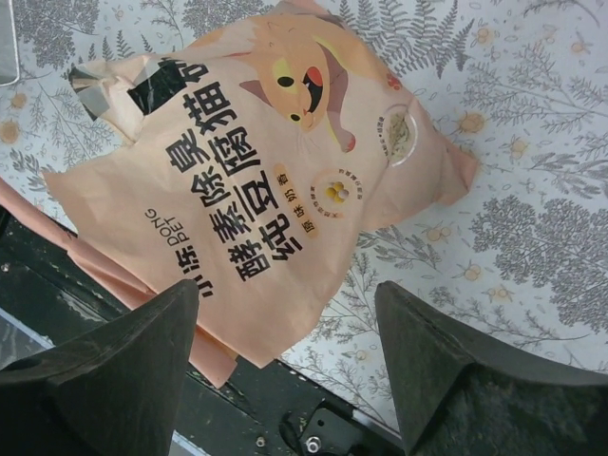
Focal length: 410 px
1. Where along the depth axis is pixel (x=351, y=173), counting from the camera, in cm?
It's about 29.8cm away.
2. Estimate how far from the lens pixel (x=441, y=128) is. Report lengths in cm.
Its depth is about 38.3cm.
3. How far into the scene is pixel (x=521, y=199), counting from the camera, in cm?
Approximately 36.8cm.
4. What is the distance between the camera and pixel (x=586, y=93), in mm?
The depth is 362mm.
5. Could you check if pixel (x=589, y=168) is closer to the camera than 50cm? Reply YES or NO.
YES.
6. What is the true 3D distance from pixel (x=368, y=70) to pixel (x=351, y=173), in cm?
Around 8.8cm, point to point.
